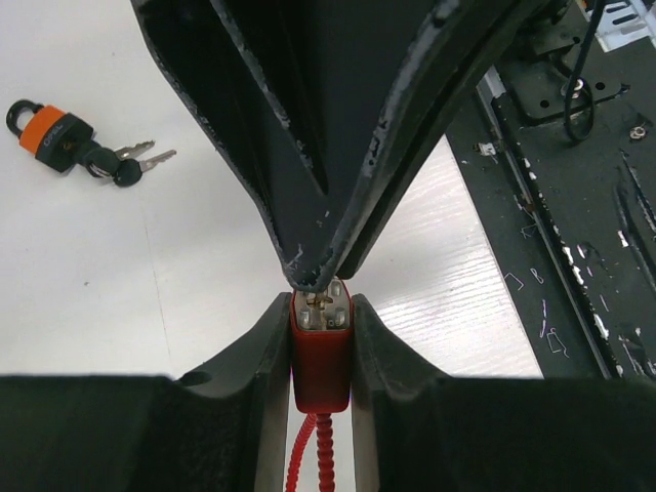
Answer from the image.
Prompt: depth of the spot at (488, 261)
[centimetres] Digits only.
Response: 27.1

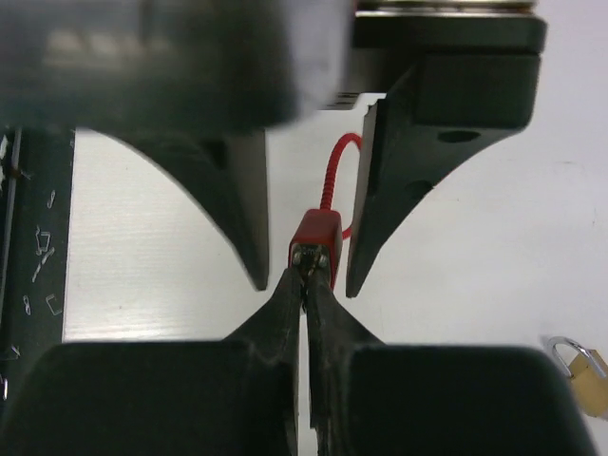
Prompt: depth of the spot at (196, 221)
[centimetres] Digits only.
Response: 29.3

